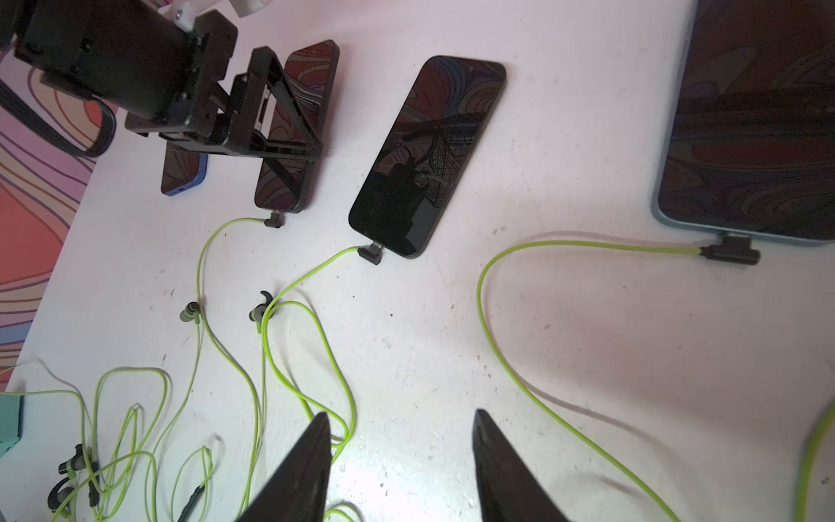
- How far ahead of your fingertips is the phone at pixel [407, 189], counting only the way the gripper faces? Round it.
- 6 in or so.
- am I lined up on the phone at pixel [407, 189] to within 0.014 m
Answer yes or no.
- no
